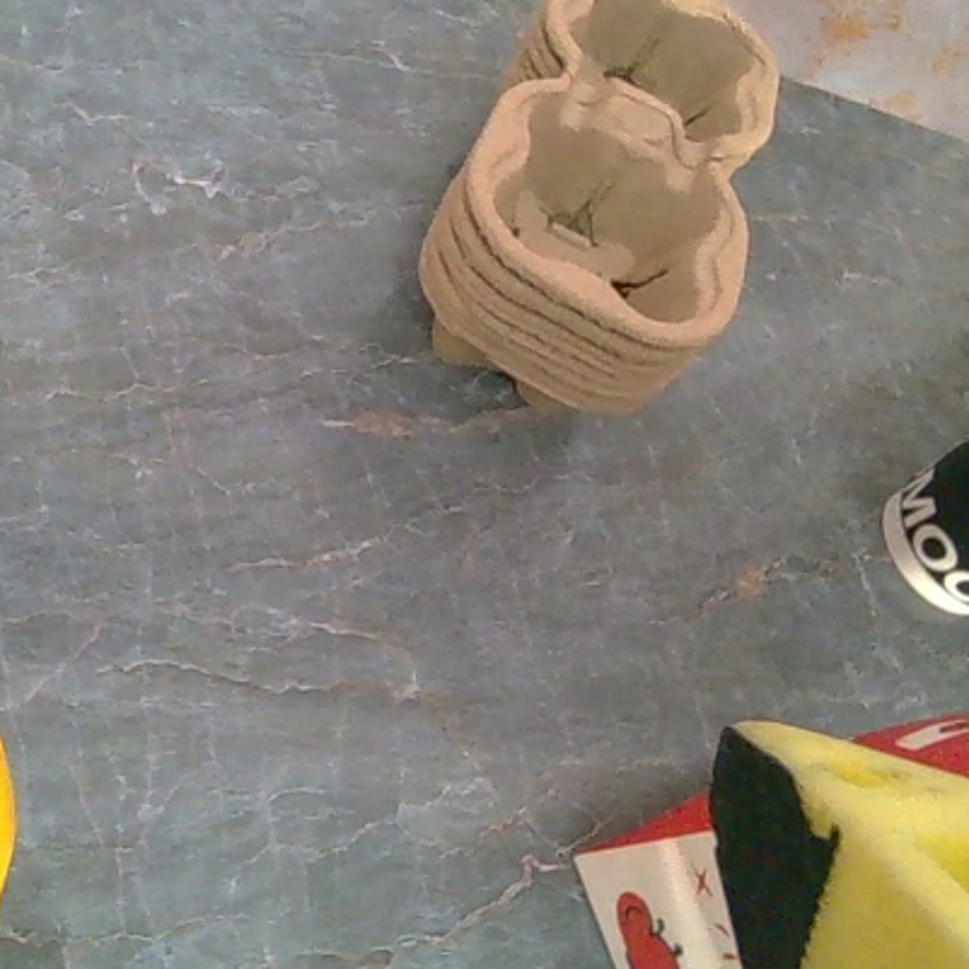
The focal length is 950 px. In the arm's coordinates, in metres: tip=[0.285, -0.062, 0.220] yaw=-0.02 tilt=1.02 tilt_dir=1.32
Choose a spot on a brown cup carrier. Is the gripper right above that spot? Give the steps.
Brown cup carrier: pixel (578, 271)
Going straight down, the gripper lands at: (111, 905)
Error right in the picture ≈ 0.121 m
Error up in the picture ≈ 0.184 m
Picture right, in the arm's axes = (cos(yaw), sin(yaw)) = (cos(-0.02), sin(-0.02)) = (1.000, -0.020)
Picture up, in the arm's axes = (-sin(yaw), cos(yaw)) = (0.020, 1.000)
Move = error right × picture right + error up × picture up = 0.121 × (1.000, -0.020) + 0.184 × (0.020, 1.000) = (0.125, 0.182) m
Target = tip + move = (0.285, -0.062) + (0.125, 0.182) = (0.410, 0.120) m
Distance to move = √(0.125² + 0.182²) = 0.221 m
Lined up (within 0.02 m)? 0.221 ≥ 0.02, so no
